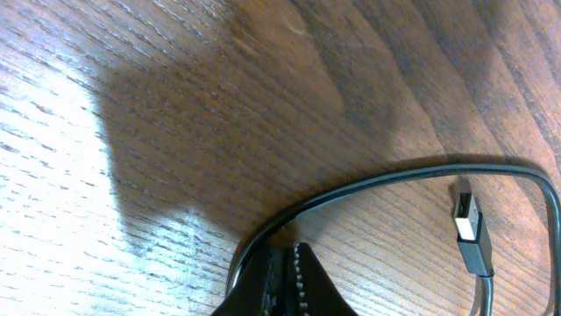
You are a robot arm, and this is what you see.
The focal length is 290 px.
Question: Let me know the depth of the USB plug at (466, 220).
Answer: about 104 mm

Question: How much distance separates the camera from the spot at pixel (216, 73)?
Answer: about 68 mm

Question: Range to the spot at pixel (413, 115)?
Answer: about 86 mm

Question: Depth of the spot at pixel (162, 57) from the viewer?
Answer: about 64 mm

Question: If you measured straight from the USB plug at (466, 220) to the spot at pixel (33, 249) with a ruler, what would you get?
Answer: about 138 mm

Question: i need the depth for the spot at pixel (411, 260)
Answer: about 116 mm

